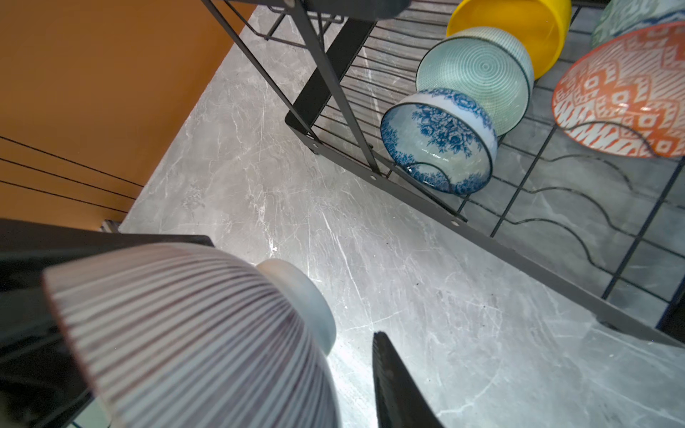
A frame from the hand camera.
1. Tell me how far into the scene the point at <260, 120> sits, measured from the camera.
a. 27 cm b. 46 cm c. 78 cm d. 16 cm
b
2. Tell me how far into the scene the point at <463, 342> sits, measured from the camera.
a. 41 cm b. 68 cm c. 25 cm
c
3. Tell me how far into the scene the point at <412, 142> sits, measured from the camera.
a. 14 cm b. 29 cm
b
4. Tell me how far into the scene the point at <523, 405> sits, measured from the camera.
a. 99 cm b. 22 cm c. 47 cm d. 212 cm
b
